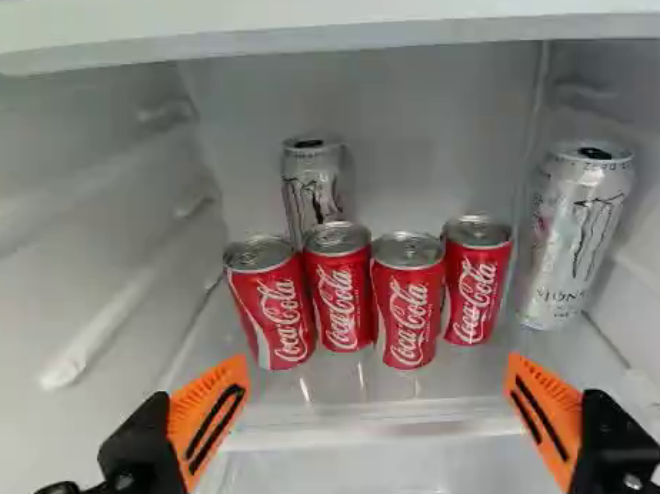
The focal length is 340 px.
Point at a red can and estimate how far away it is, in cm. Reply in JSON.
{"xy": [263, 264], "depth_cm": 23.6}
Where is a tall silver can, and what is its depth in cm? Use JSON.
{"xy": [583, 182], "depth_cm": 23.3}
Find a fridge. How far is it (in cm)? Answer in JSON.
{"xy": [107, 89], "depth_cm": 24.0}
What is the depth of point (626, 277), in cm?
27.5
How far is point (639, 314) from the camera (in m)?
0.264
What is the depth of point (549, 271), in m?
0.277
